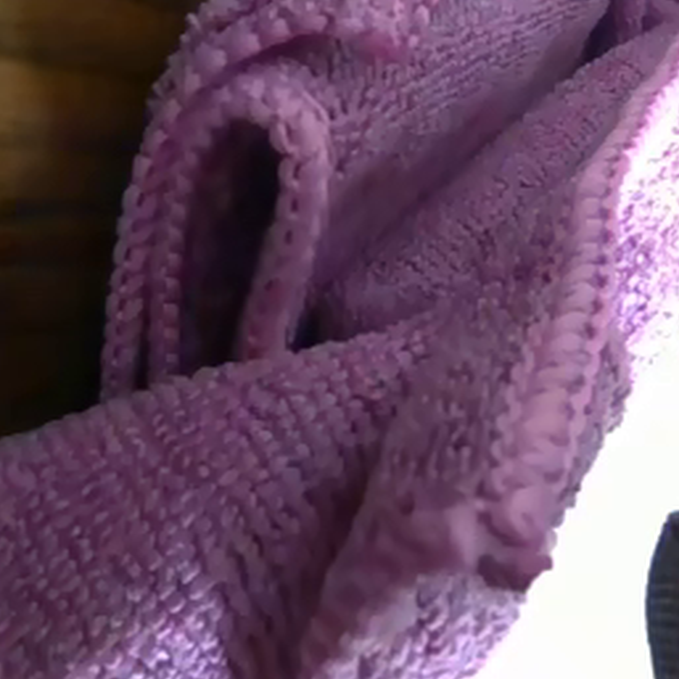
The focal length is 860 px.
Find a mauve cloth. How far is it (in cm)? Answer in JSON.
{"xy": [468, 85], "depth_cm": 8.5}
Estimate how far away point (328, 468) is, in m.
0.064
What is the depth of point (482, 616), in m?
0.064
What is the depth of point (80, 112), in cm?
7.3
